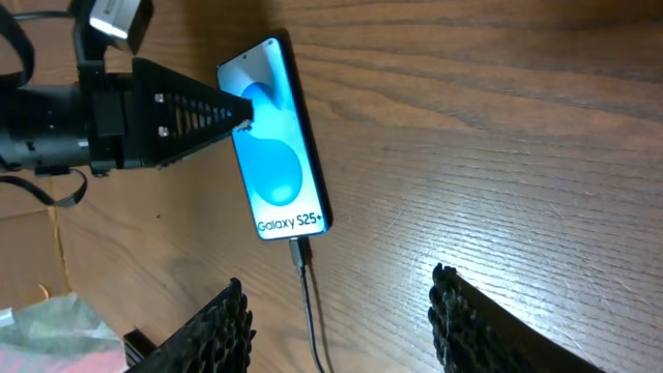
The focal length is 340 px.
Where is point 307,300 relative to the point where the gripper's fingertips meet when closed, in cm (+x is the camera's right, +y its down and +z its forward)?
(-1.8, 6.6, 19.6)

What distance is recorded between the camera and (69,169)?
0.739 ft

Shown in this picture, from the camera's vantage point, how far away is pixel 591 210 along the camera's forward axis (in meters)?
0.163

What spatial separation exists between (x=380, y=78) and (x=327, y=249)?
0.136 meters

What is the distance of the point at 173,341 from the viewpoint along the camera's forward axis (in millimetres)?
65

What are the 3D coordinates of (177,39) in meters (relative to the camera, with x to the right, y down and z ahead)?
(-0.156, -0.151, 0.347)

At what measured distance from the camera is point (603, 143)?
15.5 centimetres

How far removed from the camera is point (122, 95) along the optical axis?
0.204 m

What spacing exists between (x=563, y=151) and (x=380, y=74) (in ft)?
0.367

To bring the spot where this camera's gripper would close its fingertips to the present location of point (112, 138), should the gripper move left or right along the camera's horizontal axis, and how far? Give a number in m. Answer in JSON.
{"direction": "left", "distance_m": 0.131}

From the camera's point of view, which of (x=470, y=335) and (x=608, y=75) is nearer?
(x=470, y=335)

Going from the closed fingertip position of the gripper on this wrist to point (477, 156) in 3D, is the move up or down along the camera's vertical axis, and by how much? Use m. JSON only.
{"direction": "up", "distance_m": 0.051}

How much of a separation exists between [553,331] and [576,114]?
4.56 inches

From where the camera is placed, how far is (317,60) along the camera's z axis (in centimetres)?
24.5

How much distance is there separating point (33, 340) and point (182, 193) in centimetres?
72.0

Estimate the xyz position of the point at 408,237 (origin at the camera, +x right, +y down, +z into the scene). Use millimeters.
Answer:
(54, 35, 225)

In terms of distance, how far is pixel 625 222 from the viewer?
0.510 feet

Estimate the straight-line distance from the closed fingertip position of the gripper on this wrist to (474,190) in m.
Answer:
0.135

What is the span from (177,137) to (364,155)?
12.9cm

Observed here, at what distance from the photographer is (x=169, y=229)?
429 millimetres

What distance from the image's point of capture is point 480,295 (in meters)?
0.075

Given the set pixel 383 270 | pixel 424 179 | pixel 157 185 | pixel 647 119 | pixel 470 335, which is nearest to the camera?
pixel 470 335

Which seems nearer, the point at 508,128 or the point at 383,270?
the point at 508,128

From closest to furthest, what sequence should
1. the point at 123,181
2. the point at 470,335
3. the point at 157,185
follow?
the point at 470,335 → the point at 157,185 → the point at 123,181

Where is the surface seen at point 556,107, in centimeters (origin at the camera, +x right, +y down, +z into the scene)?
(11.2, -3.8, 16.4)

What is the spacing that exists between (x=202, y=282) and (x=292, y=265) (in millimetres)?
163

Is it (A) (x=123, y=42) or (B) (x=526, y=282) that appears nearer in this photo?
(B) (x=526, y=282)
